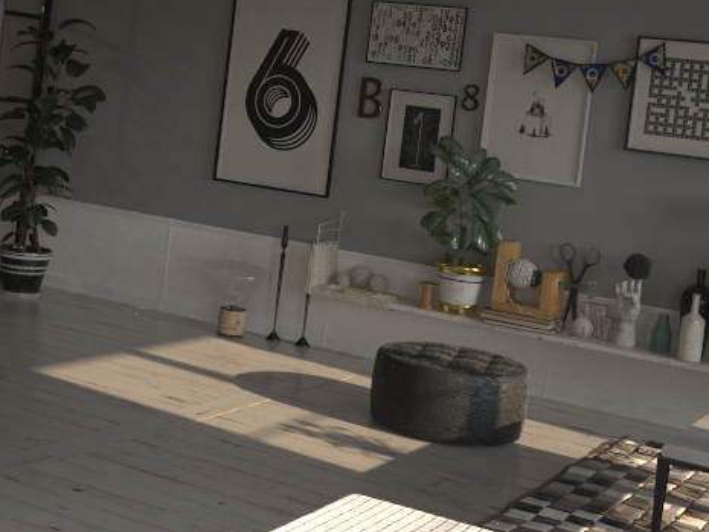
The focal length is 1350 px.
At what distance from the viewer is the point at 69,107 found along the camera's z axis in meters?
8.37

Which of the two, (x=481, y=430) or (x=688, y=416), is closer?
(x=481, y=430)

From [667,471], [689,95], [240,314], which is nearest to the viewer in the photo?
[667,471]

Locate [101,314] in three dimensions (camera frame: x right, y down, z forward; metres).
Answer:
(-1.55, 0.30, 8.24)

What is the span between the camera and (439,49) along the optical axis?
767 cm

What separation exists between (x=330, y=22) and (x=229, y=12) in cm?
73

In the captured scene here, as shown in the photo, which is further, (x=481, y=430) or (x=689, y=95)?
(x=689, y=95)

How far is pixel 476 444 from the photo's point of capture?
20.4 ft

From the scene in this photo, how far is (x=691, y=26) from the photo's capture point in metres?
7.06

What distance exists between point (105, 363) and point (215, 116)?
208 cm

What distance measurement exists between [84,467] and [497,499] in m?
1.62

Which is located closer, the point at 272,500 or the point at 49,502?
the point at 49,502

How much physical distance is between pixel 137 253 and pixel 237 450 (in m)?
3.29

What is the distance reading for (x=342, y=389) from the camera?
7.07 metres

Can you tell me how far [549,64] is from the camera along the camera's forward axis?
24.2 ft

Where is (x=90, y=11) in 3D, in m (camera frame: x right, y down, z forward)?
(-1.75, -1.69, 8.78)

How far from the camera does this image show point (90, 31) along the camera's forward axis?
28.8 feet

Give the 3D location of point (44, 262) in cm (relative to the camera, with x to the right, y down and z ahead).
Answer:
(-196, -2, 850)

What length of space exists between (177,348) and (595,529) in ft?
9.98

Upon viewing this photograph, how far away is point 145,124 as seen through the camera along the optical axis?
8.63 metres

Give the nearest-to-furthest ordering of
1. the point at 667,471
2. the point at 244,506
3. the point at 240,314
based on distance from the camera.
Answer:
1. the point at 667,471
2. the point at 244,506
3. the point at 240,314

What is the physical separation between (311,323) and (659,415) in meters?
2.09

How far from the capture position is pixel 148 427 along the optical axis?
19.1 feet
